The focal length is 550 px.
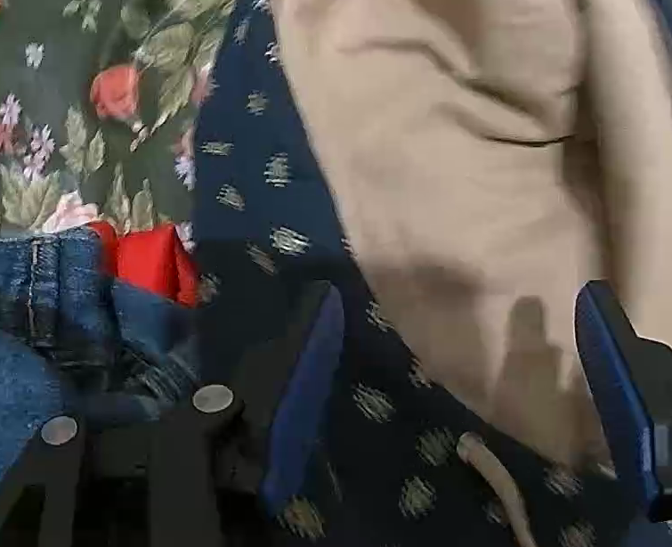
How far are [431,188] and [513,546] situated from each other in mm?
112

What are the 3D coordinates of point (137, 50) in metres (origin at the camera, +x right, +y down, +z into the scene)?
(-0.094, -0.094, 0.222)

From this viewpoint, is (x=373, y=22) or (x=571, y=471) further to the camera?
(x=373, y=22)

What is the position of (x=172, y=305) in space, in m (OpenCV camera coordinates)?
(-0.051, 0.011, 0.164)

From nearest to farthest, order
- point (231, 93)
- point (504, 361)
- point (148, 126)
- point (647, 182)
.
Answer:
point (647, 182) < point (504, 361) < point (231, 93) < point (148, 126)

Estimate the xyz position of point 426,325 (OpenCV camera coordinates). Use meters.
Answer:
(0.026, 0.016, 0.162)

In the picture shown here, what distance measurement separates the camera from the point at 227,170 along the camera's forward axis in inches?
6.86

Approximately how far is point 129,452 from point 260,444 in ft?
0.070

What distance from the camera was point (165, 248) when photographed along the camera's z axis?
0.177 metres

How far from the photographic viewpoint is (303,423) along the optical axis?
0.285 feet

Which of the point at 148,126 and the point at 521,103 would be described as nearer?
the point at 521,103

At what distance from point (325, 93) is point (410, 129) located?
32mm

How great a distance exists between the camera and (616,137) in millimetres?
129

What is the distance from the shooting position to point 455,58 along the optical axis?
167 millimetres

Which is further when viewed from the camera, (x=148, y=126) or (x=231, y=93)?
(x=148, y=126)

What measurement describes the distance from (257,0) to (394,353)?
13.1 centimetres

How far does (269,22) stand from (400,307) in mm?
107

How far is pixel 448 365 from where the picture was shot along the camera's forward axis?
158 mm

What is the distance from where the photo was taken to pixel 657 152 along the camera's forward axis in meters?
0.125

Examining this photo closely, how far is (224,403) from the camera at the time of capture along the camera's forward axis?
0.269ft

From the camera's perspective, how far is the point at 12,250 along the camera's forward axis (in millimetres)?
152

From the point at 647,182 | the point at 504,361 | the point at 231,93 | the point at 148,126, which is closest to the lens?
the point at 647,182
